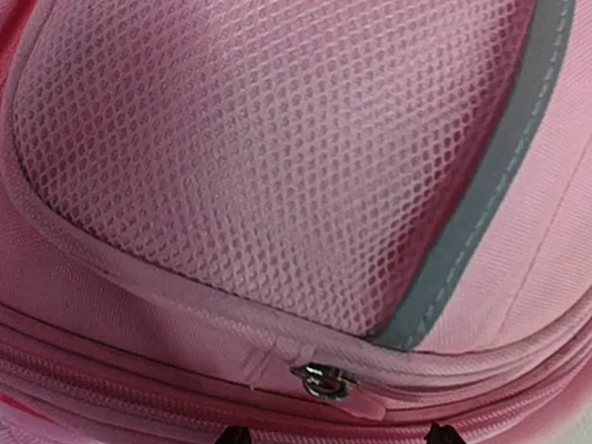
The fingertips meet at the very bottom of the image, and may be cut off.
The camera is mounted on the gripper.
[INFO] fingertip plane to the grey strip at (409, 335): 0.9 cm
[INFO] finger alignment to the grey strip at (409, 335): right: 1.3 cm / up: 2.7 cm
